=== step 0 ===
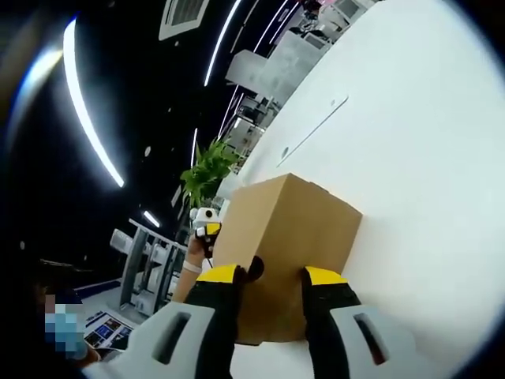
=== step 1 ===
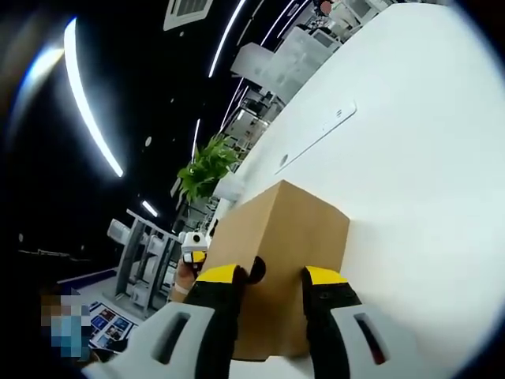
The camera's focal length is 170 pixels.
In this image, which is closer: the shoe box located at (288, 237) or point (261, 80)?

The shoe box located at (288, 237), by the look of it.

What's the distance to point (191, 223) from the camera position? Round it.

Somewhere near 202 inches.

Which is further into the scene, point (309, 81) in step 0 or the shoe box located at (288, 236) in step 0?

Point (309, 81) in step 0 is deeper.

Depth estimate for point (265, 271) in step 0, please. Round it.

Roughly 4 inches.

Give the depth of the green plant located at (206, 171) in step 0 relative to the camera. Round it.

I'd estimate 30 inches.

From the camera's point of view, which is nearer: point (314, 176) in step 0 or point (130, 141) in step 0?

Point (314, 176) in step 0 is closest.

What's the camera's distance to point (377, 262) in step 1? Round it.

The camera is 4 inches from point (377, 262) in step 1.

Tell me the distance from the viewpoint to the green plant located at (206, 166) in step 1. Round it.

The camera is 29 inches from the green plant located at (206, 166) in step 1.

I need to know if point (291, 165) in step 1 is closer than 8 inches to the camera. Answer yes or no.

No

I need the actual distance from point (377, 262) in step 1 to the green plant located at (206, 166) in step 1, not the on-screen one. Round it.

Close to 29 inches.

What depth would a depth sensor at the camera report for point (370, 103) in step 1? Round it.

Close to 8 inches.

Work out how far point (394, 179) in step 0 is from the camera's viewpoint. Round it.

It's 5 inches away.

